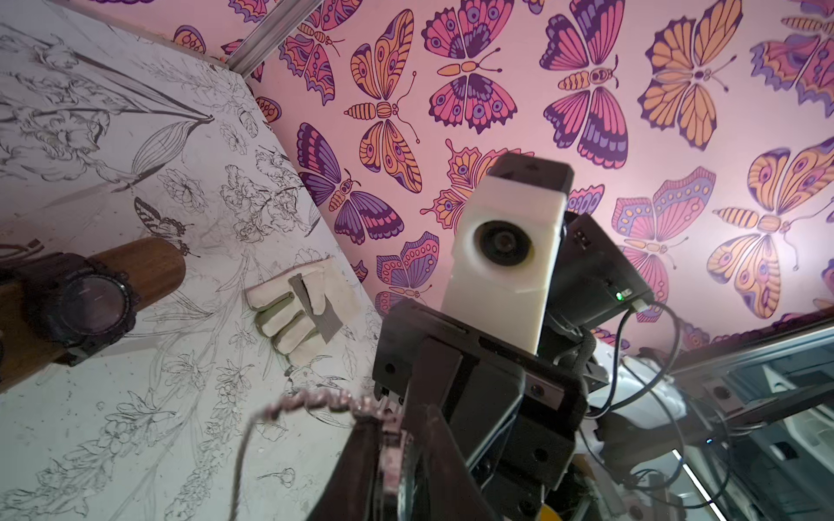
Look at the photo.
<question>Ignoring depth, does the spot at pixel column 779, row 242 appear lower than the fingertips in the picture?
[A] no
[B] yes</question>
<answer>A</answer>
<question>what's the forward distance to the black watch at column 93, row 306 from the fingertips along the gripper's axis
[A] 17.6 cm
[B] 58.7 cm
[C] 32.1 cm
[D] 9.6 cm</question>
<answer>D</answer>
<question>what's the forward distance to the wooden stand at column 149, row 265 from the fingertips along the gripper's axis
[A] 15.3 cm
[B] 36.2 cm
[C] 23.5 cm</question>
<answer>A</answer>
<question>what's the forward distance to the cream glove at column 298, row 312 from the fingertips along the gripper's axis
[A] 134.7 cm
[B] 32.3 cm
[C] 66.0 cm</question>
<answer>B</answer>
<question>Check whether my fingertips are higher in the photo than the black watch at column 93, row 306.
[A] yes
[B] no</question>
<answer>B</answer>
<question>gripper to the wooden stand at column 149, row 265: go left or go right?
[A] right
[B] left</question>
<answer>B</answer>
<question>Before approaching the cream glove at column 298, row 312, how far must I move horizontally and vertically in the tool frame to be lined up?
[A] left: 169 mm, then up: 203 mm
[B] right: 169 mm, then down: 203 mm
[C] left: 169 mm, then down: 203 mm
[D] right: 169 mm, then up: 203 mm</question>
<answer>C</answer>
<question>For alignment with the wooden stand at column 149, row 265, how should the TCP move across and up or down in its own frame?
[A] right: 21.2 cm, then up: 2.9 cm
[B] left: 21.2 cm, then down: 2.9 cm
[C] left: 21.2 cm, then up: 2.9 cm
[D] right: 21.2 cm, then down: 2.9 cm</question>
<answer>B</answer>
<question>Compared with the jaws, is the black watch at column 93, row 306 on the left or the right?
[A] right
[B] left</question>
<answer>B</answer>
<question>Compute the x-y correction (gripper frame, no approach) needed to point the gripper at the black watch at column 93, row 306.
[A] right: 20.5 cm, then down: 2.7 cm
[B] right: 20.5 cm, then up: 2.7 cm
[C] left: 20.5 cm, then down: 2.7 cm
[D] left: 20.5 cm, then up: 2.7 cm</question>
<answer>C</answer>
